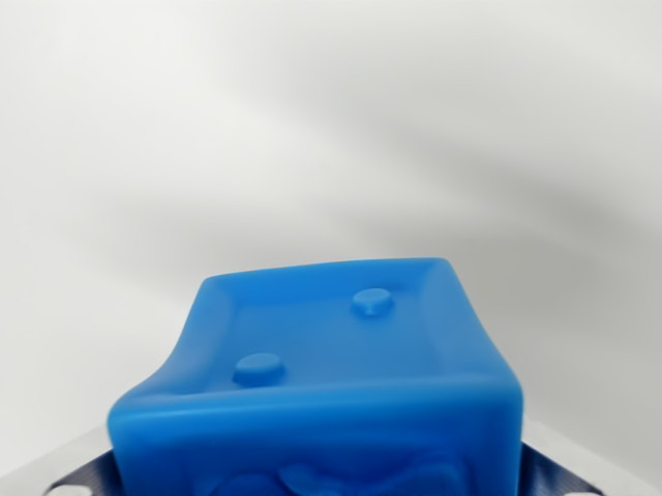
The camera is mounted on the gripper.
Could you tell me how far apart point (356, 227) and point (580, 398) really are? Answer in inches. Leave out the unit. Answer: 5.2
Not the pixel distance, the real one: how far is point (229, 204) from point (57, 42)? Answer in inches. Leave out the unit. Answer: 3.5
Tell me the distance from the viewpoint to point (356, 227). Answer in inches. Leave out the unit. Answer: 8.7
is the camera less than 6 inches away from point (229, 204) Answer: no
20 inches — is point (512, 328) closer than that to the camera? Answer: yes
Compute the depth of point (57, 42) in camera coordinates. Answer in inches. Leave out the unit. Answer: 7.9
